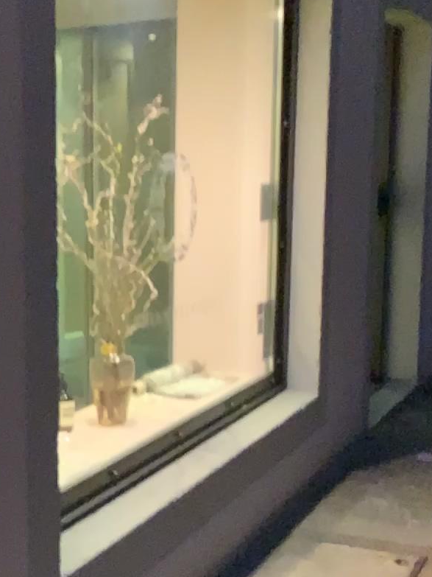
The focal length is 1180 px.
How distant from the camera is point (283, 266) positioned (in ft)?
16.0

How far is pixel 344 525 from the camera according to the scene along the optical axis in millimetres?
4310

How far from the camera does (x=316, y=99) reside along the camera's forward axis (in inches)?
192

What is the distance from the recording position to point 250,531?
405 cm

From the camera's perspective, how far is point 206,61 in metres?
4.80

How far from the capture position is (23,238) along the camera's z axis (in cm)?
245

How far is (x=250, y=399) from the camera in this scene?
459cm

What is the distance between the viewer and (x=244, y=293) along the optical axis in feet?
15.8
